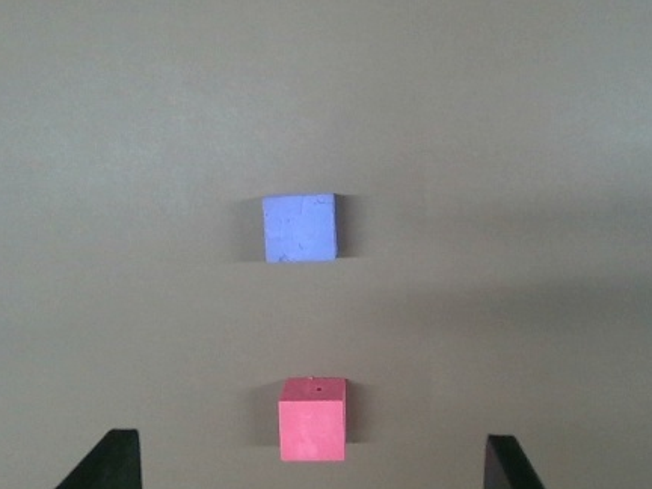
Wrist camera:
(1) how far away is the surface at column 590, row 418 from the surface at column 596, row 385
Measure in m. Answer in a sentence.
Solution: The straight-line distance between the surface at column 596, row 385 and the surface at column 590, row 418 is 0.036 meters.
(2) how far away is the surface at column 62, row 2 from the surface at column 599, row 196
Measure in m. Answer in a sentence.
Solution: The straight-line distance between the surface at column 599, row 196 and the surface at column 62, row 2 is 0.548 meters.
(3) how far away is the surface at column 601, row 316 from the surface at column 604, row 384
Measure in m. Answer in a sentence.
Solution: The straight-line distance between the surface at column 604, row 384 and the surface at column 601, row 316 is 0.071 meters.
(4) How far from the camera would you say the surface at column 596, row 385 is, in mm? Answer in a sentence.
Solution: The surface at column 596, row 385 sits 579 millimeters from the camera.
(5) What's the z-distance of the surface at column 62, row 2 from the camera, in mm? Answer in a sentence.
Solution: The camera is separated from the surface at column 62, row 2 by 562 millimeters.
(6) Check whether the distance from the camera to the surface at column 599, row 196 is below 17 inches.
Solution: No.
